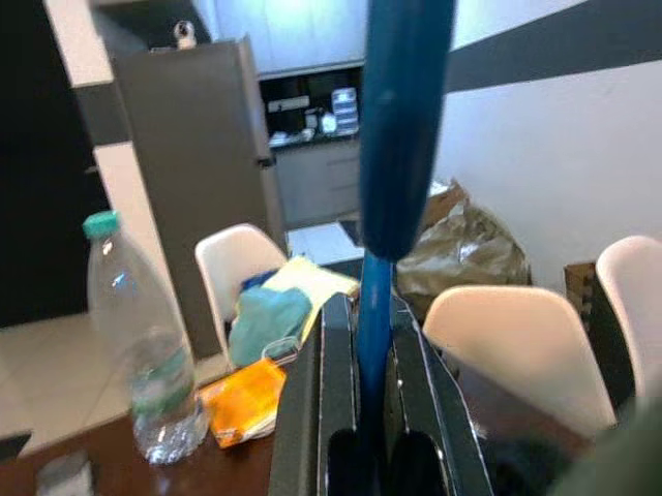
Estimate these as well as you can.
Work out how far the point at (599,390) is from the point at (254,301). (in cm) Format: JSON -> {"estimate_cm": 74.6}
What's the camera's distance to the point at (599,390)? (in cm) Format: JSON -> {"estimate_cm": 60.4}
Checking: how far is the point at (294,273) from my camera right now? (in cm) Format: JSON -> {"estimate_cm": 118.6}
